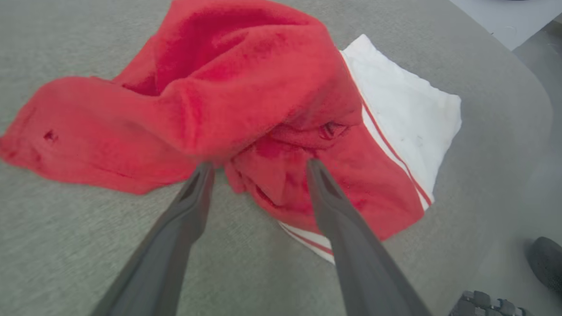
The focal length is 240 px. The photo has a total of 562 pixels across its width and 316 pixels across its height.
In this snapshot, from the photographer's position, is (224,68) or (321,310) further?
(321,310)

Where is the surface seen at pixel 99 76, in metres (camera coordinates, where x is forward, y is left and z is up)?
(0.168, 0.140, 0.063)

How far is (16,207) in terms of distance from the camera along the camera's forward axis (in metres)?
0.12

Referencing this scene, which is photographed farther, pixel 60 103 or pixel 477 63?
pixel 477 63

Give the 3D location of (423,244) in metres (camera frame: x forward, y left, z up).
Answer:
(0.184, -0.109, -0.067)

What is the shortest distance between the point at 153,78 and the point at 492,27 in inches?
50.67

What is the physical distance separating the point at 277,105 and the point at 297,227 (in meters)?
0.08

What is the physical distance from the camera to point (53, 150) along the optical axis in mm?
131

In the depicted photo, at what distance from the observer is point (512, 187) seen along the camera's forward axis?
0.24 metres

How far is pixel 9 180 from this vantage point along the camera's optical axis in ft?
0.41

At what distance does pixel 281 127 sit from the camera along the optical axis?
0.13 meters

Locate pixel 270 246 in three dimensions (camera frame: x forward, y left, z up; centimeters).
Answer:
(15.3, 0.7, -5.7)

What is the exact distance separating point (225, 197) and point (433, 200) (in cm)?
16.6

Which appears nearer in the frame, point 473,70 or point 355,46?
point 355,46

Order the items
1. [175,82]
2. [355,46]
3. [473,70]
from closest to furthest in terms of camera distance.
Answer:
[175,82]
[355,46]
[473,70]

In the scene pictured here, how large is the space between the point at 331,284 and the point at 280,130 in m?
0.11

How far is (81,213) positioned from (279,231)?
0.12 m

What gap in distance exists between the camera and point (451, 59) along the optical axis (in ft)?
0.96

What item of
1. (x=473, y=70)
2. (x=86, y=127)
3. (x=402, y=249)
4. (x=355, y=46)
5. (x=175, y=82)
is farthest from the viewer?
(x=473, y=70)

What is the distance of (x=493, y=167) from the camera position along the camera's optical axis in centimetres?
23.9

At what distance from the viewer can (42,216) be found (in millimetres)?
123

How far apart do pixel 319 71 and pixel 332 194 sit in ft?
0.21

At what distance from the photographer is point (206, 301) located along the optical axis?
0.13 m
